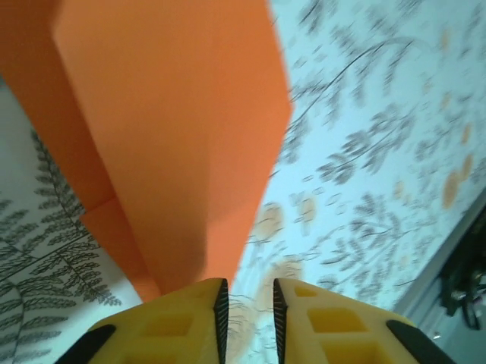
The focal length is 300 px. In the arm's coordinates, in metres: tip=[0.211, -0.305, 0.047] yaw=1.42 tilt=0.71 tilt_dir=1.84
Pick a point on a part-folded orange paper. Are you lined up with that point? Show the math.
Part-folded orange paper: pixel (165, 155)
Going straight down, the gripper lands at: (203, 259)
Gap right in the picture ≈ -0.013 m
Gap up in the picture ≈ 0.041 m
Picture right, in the arm's axes = (cos(yaw), sin(yaw)) = (cos(1.42), sin(1.42)) = (0.150, 0.989)
Picture up, in the arm's axes = (-sin(yaw), cos(yaw)) = (-0.989, 0.150)
Move = gap right * picture right + gap up * picture up = -0.013 * (0.150, 0.989) + 0.041 * (-0.989, 0.150) = (-0.042, -0.007) m
New position = tip + move = (0.211, -0.305) + (-0.042, -0.007) = (0.169, -0.312) m
Length of the move = sqrt((-0.042)^2 + (-0.007)^2) = 0.043 m
Lined up (within 0.02 m)? 0.043 >= 0.02, so no
